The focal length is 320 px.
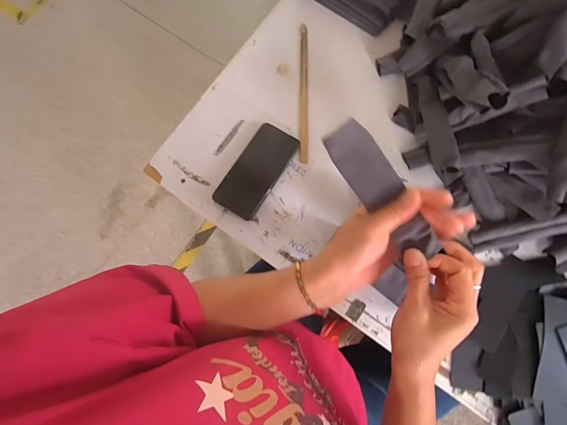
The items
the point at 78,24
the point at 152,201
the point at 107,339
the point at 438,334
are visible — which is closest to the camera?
the point at 107,339

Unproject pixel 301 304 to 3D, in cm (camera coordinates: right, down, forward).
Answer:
(2.0, 9.9, 34.9)

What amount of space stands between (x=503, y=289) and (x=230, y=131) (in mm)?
527

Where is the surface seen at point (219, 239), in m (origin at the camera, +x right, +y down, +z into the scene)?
(-0.257, 0.111, 1.339)

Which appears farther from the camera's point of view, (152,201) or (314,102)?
(152,201)

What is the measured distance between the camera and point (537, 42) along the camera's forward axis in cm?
41.2

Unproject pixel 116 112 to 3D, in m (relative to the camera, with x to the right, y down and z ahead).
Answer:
(-0.785, -0.476, 1.600)

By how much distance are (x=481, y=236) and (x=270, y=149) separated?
378 mm

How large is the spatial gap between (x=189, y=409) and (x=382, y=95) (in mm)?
546

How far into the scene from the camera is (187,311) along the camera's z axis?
35.2cm

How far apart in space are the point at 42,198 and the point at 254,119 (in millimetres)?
1458

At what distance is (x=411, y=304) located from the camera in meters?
0.304

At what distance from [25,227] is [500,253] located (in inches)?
71.59

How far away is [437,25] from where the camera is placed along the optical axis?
0.480 meters

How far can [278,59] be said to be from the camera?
0.610 m

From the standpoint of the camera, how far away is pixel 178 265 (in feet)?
4.384

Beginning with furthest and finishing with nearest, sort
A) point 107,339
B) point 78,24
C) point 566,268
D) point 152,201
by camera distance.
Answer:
point 78,24
point 152,201
point 566,268
point 107,339

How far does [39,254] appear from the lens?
1.322 m

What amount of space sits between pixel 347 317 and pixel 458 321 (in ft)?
0.815

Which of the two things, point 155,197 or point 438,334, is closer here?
point 438,334

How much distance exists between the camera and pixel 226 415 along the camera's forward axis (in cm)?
24.8

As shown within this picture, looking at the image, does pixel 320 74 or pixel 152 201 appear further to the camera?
pixel 152 201

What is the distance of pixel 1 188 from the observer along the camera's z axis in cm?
162.6
